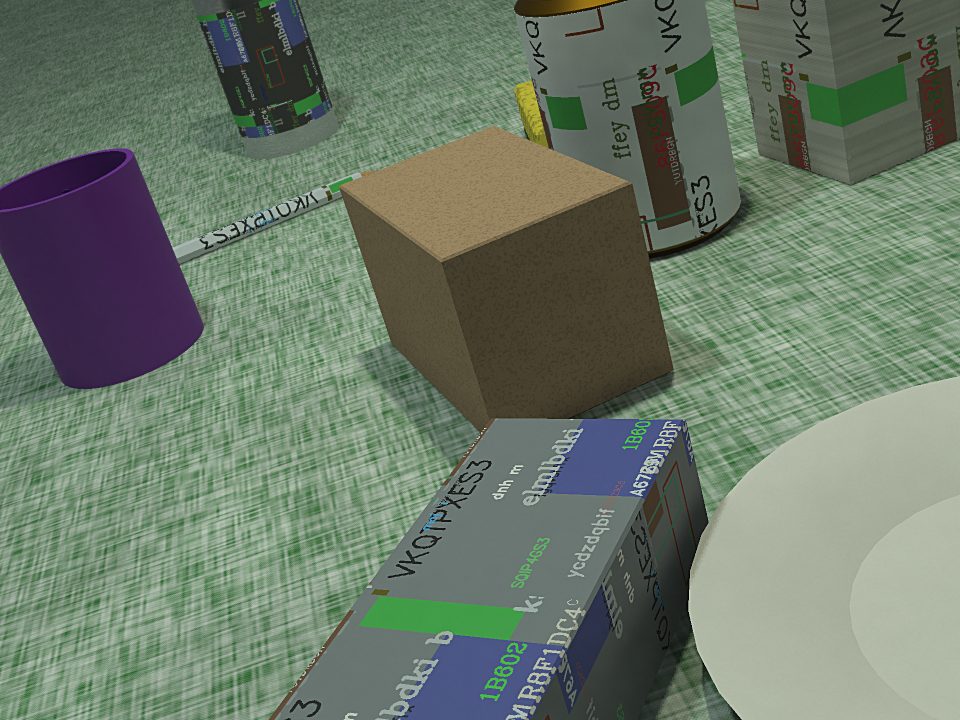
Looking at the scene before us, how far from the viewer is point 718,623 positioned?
0.915 ft

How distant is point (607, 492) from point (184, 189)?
57.0cm

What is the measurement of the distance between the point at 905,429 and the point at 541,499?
0.106 meters

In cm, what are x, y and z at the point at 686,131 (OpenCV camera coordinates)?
(8.1, -8.9, 48.0)

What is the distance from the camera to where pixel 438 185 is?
0.434 meters

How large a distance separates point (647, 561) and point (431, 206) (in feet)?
0.565

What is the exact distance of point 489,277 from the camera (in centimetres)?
37.9

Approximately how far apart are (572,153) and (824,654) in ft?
0.883

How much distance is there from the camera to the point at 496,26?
38.76 inches

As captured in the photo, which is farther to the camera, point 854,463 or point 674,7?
point 674,7

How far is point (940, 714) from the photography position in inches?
10.00

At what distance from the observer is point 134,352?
21.05 inches

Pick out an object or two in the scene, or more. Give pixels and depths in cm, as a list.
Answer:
- pencil (262, 220): 67.2 cm
- box (511, 276): 38.1 cm

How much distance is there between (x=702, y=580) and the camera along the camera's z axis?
29.2 cm

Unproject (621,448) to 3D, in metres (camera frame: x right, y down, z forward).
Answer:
(0.035, 0.022, 0.307)

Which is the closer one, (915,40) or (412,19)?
(915,40)

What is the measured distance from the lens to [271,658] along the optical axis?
0.337m

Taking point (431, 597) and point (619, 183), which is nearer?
point (431, 597)
